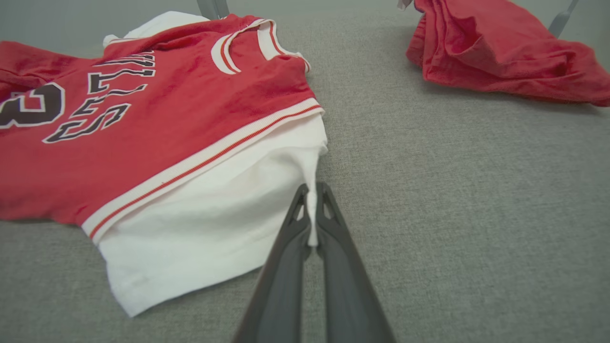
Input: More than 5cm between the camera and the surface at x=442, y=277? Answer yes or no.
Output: Yes
